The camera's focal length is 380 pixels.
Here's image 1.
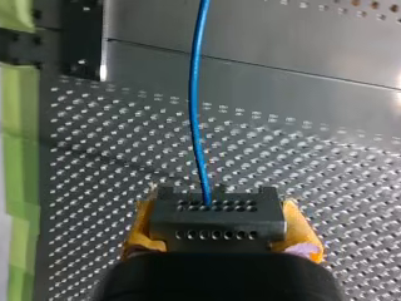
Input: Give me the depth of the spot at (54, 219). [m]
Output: Roughly 0.534 meters.
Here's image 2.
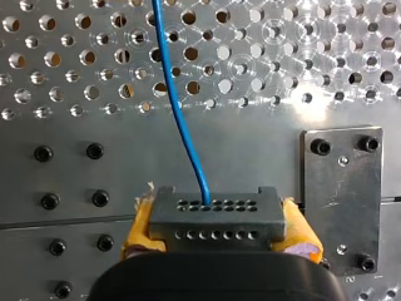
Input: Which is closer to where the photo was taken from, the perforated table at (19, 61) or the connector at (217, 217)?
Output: The connector.
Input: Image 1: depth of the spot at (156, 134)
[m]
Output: Roughly 0.473 meters.
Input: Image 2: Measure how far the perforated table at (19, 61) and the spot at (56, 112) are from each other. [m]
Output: Roughly 0.034 meters.
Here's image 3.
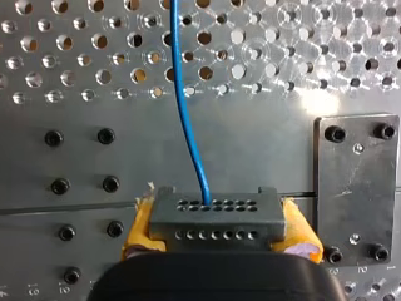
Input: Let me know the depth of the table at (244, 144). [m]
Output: Roughly 0.235 meters.
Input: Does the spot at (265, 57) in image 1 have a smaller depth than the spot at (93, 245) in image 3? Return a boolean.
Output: False
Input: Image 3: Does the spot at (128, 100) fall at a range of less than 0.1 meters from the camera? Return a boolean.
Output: False
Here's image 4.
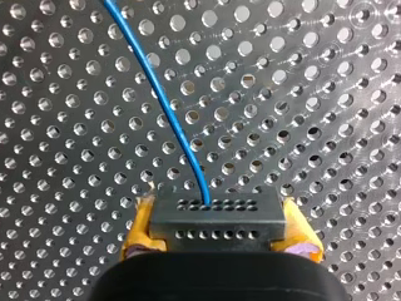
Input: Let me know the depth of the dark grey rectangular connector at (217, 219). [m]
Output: Roughly 0.113 meters.
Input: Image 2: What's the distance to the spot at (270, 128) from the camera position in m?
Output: Roughly 0.237 meters.
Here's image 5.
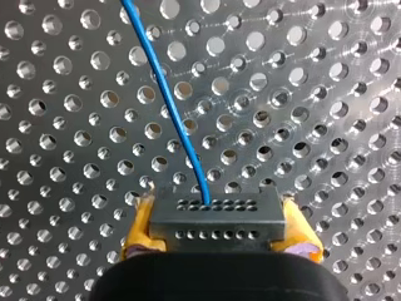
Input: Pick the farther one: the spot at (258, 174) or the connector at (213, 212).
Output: The spot at (258, 174).
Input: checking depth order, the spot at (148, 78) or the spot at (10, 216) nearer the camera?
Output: The spot at (148, 78).
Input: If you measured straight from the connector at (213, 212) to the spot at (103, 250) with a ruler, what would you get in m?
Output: Roughly 0.146 meters.
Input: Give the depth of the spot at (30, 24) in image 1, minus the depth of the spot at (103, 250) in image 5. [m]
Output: 0.218 meters.
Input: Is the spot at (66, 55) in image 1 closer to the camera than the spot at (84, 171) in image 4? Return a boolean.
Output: False
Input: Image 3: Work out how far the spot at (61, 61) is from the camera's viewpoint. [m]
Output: Roughly 0.223 meters.
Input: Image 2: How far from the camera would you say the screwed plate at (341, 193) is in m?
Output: Roughly 0.242 meters.
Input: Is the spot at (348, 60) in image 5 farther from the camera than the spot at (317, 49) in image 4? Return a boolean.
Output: False
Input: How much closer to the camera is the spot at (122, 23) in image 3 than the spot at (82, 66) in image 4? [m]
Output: 0.034 meters.
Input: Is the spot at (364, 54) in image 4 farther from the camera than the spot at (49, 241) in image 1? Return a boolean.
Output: False
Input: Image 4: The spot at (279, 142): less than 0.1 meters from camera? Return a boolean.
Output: False
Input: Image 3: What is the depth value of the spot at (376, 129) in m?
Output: Roughly 0.231 meters.
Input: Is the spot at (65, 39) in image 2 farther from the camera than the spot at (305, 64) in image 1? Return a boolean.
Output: False
